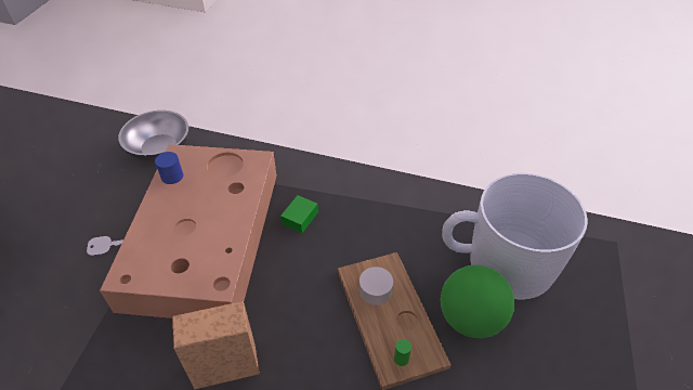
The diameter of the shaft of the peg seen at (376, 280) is 3 cm.
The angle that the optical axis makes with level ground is 48 degrees.
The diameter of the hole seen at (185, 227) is 2 cm.
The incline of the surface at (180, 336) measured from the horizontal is 1 degree.
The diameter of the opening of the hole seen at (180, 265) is 2 cm.
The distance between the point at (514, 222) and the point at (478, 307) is 15 cm.
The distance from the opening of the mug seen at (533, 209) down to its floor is 8 cm.
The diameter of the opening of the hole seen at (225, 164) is 4 cm.
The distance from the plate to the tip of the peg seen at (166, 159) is 3 cm.
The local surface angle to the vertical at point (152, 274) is 90 degrees.
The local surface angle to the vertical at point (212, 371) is 0 degrees.
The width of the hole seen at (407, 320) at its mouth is 2 cm.
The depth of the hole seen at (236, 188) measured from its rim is 1 cm.
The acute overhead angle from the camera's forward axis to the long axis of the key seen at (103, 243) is 79 degrees.
